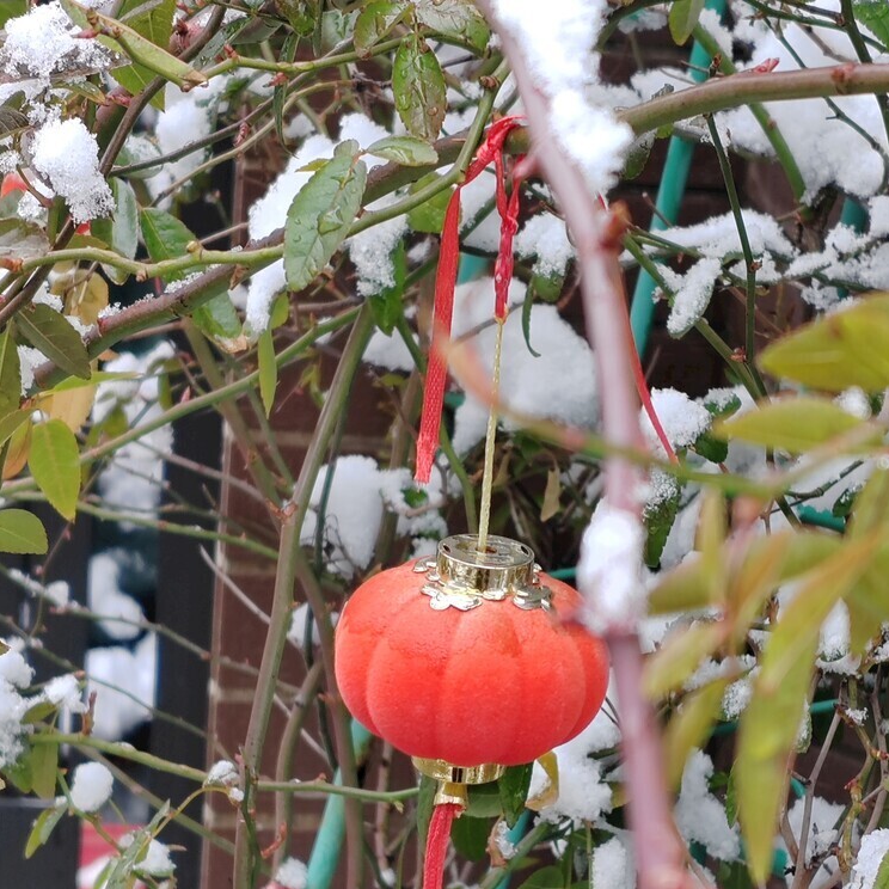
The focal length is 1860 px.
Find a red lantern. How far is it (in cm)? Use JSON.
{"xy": [467, 681], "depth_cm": 39.1}
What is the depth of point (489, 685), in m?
0.391
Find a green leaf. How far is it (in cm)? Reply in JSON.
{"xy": [784, 703], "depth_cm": 25.9}
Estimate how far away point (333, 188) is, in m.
0.399
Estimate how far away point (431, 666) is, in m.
0.393
